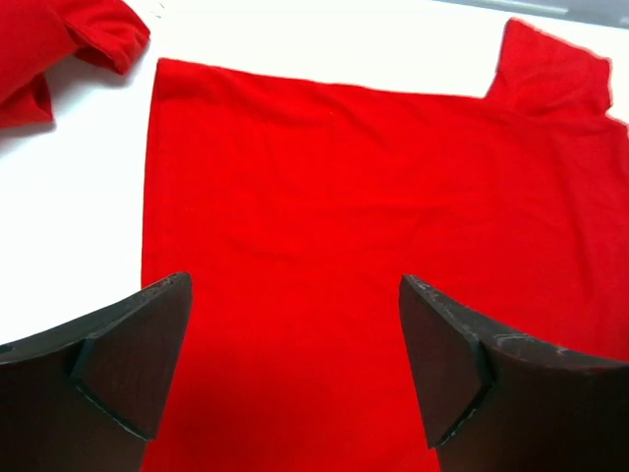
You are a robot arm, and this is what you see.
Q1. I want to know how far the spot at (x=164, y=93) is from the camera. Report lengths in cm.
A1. It's roughly 35.8 centimeters from the lens.

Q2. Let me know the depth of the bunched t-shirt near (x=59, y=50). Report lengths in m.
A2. About 0.293 meters.

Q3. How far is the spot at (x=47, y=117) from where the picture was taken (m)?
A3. Depth: 0.316 meters.

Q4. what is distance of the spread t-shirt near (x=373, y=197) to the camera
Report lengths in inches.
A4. I'd say 15.1 inches.

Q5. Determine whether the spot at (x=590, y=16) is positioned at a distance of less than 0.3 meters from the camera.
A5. no

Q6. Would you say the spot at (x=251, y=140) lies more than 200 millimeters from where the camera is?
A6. yes

